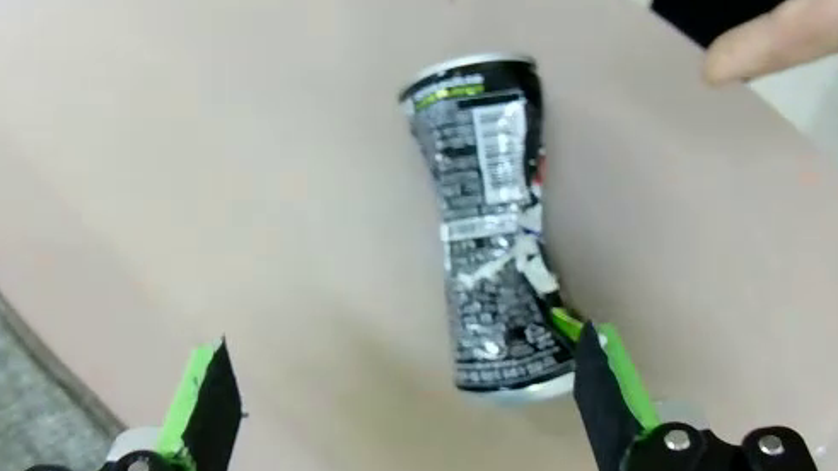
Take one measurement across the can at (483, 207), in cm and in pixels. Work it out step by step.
Real size ≈ 10.8 cm
Edge pixels: (465, 58), (508, 398)
Size in pixels = √((508 - 465)² + (398 - 58)²) = 343 px
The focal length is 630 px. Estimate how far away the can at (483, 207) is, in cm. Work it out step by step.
Distance from the camera = focal length × real size / size in pixels = 630 × 10.8 / 343 = 19.8 cm
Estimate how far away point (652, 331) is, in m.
0.223
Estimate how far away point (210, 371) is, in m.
0.125
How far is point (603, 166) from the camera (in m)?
0.234
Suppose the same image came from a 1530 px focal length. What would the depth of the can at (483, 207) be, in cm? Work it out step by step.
Distance from the camera = focal length × real size / size in pixels = 1530 × 10.8 / 343 = 48.2 cm
